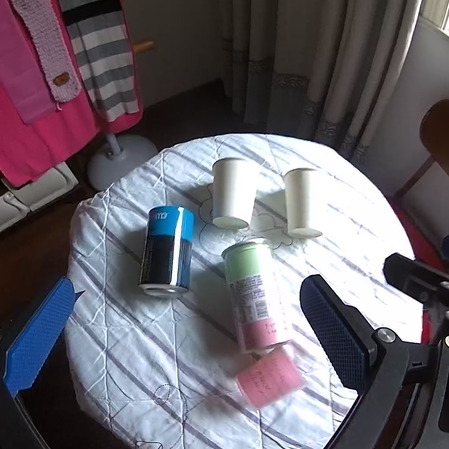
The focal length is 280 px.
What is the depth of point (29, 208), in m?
1.199
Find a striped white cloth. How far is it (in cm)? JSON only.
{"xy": [155, 366], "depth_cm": 30.8}
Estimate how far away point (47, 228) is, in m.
1.281
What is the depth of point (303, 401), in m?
0.256
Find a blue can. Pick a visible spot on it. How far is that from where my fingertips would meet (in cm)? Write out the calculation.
Where the fingertips would meet: at (184, 269), depth ~ 13.1 cm
Blue can: at (170, 225), depth ~ 35.2 cm
Ahead = object depth - fingertip depth = 35.2 - 13.1 = 22.1 cm
Right of the fingertips ~ -1.9 cm
Down from the fingertips ~ 0.0 cm
Straight-line distance = sqrt(ahead**2 + right**2 + down**2) = sqrt(22.1**2 + (-1.9)**2 + 0.0**2) = 22.2 cm
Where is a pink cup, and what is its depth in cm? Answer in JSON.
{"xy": [274, 376], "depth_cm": 24.1}
